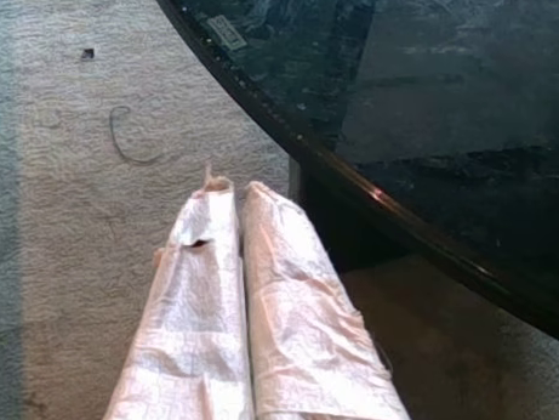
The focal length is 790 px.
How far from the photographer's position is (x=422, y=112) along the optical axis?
0.396 metres

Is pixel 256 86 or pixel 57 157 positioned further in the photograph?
pixel 57 157

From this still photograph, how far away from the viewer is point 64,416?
2.369 ft

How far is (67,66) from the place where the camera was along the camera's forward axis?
980mm

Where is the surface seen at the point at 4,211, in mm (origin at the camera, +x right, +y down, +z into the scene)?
(-309, 2, 845)

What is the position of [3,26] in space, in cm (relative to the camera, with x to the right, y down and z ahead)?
(-36.8, -24.4, 100.9)

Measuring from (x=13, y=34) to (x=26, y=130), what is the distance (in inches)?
6.62

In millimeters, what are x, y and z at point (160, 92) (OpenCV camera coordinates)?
(-151, -145, 973)

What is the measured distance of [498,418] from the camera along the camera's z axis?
785 millimetres

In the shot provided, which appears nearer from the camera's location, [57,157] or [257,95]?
[257,95]

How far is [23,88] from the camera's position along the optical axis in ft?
3.117

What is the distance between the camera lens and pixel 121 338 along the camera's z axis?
77.8cm

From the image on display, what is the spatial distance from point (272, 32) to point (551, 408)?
1.783ft

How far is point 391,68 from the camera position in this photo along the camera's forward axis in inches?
16.19

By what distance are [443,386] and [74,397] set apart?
362 mm

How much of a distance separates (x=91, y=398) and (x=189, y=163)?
0.305 metres

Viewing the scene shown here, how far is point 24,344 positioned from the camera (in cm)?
75.9

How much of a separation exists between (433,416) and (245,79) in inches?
19.14

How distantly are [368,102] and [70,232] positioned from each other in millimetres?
527

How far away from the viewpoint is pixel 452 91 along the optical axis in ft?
1.330
